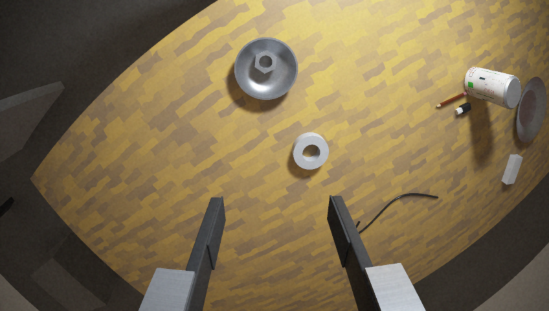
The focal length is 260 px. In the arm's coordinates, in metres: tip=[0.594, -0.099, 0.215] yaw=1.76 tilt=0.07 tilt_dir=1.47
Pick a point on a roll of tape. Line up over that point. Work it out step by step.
Roll of tape: at (314, 159)
Going straight down, the gripper lands at: (259, 102)
Error right in the picture ~ 0.096 m
Error up in the picture ~ -0.100 m
Picture right, in the arm's axes = (cos(yaw), sin(yaw)) = (cos(1.76), sin(1.76)) = (-0.188, 0.982)
Picture up, in the arm's axes = (-sin(yaw), cos(yaw)) = (-0.982, -0.188)
Move = error right * picture right + error up * picture up = 0.096 * (-0.188, 0.982) + (-0.100) * (-0.982, -0.188) = (0.080, 0.113) m
Target = tip + move = (0.594, -0.099) + (0.080, 0.113) = (0.674, 0.014) m
Length of the move = sqrt(0.080**2 + 0.113**2) = 0.138 m
Lined up before moving (within 0.02 m)? 0.138 >= 0.02, so no
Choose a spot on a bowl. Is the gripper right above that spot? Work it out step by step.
Bowl: at (269, 80)
Going straight down, the gripper lands at: (259, 102)
Error right in the picture ~ 0.017 m
Error up in the picture ~ 0.039 m
Picture right, in the arm's axes = (cos(yaw), sin(yaw)) = (cos(1.76), sin(1.76)) = (-0.188, 0.982)
Picture up, in the arm's axes = (-sin(yaw), cos(yaw)) = (-0.982, -0.188)
Move = error right * picture right + error up * picture up = 0.017 * (-0.188, 0.982) + 0.039 * (-0.982, -0.188) = (-0.041, 0.009) m
Target = tip + move = (0.594, -0.099) + (-0.041, 0.009) = (0.553, -0.090) m
Length of the move = sqrt((-0.041)**2 + 0.009**2) = 0.042 m
Lined up (within 0.02 m)? 0.042 >= 0.02, so no
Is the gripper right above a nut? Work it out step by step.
Nut: at (272, 61)
Going straight down, the gripper lands at: (259, 102)
Error right in the picture ~ 0.020 m
Error up in the picture ~ 0.069 m
Picture right, in the arm's axes = (cos(yaw), sin(yaw)) = (cos(1.76), sin(1.76)) = (-0.188, 0.982)
Picture up, in the arm's axes = (-sin(yaw), cos(yaw)) = (-0.982, -0.188)
Move = error right * picture right + error up * picture up = 0.020 * (-0.188, 0.982) + 0.069 * (-0.982, -0.188) = (-0.072, 0.007) m
Target = tip + move = (0.594, -0.099) + (-0.072, 0.007) = (0.522, -0.092) m
Length of the move = sqrt((-0.072)**2 + 0.007**2) = 0.072 m
Lined up (within 0.02 m)? 0.072 >= 0.02, so no
